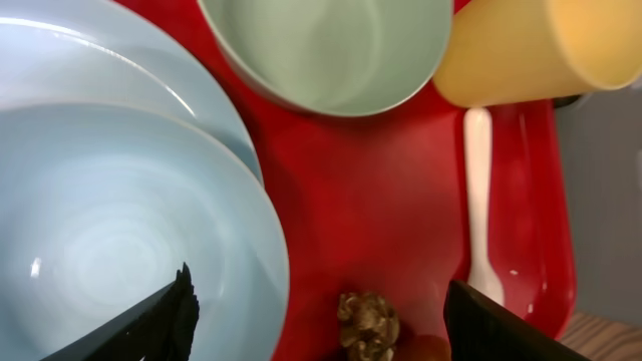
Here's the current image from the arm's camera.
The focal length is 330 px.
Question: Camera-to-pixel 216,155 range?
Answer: Seen from the camera, pixel 216,155 lies at a depth of 13.7 cm.

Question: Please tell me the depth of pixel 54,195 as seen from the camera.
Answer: The camera is separated from pixel 54,195 by 13.4 cm.

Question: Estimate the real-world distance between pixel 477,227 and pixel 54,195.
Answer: The 3D distance between pixel 477,227 and pixel 54,195 comes to 23.4 cm.

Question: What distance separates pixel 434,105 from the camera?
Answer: The distance between the lens and pixel 434,105 is 21.1 cm.

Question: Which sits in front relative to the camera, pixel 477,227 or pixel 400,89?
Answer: Between pixel 477,227 and pixel 400,89, the one that comes first in depth is pixel 400,89.

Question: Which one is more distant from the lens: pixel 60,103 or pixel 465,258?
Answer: Depth comparison of pixel 60,103 and pixel 465,258: the farther is pixel 465,258.

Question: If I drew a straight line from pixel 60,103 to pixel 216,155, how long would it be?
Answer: The distance separating pixel 60,103 and pixel 216,155 is roughly 6.5 cm.

